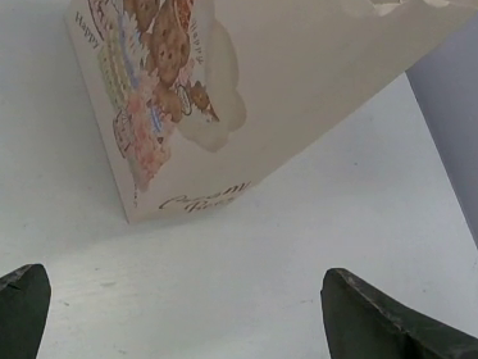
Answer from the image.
does the gripper need to shift left to line up with the paper bag at (228,40)
Answer in JSON.
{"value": false}
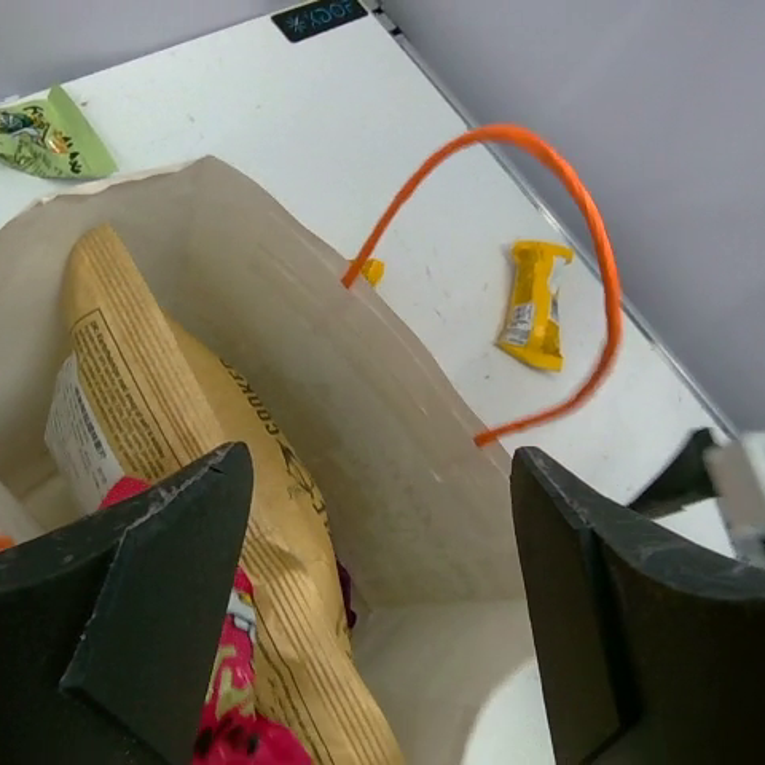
does the gripper need to shift left to line up with the chip bag at (531,335)
Answer in JSON.
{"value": false}
